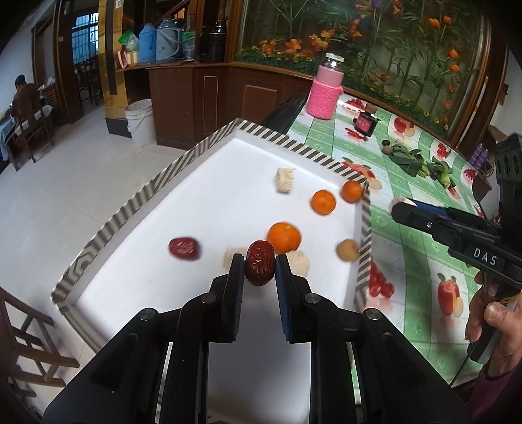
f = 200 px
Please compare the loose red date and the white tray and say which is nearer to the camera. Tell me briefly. the loose red date
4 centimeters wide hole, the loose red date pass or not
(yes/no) Yes
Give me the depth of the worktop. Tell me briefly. 21.4 centimeters or so.
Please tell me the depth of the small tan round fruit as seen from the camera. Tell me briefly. Close to 19.6 centimeters.
